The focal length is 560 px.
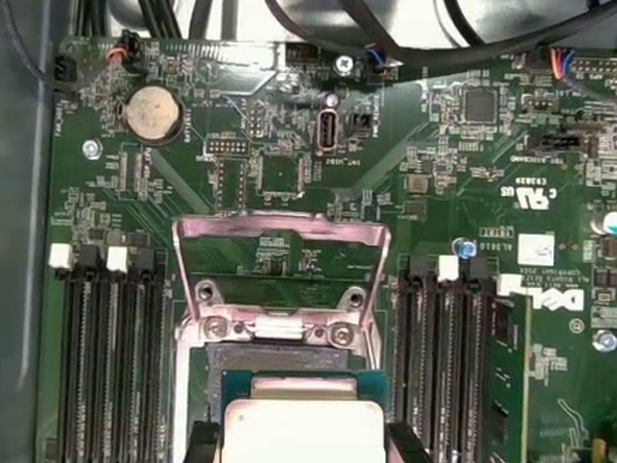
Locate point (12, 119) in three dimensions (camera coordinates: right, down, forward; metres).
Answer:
(-0.101, -0.038, 0.182)

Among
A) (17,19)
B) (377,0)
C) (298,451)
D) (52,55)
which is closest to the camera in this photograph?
(298,451)

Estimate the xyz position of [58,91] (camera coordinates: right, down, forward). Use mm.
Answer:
(-91, -51, 196)

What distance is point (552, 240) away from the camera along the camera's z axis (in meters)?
0.214

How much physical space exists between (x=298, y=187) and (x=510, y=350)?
0.303 feet

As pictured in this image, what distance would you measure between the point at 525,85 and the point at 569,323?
0.091 meters

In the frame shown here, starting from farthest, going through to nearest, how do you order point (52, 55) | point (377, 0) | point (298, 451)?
point (377, 0)
point (52, 55)
point (298, 451)

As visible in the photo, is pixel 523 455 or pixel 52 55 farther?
pixel 52 55

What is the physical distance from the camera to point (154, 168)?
20.9 cm

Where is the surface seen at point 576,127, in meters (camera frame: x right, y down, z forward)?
(0.100, -0.039, 0.213)

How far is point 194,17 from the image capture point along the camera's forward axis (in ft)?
0.721

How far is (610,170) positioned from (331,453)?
0.150 meters

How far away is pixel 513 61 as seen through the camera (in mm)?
213

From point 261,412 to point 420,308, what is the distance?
0.278 feet

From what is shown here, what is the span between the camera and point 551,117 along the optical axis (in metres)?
0.214

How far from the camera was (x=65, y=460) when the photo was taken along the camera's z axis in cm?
20.6

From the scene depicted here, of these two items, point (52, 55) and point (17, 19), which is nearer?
point (17, 19)

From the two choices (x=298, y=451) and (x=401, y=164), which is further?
(x=401, y=164)

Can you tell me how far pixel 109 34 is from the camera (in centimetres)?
22.3

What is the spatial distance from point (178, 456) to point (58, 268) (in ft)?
0.272

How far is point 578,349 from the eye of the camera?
21.5 cm

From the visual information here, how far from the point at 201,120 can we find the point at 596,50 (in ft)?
0.506

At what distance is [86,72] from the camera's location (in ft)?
0.680
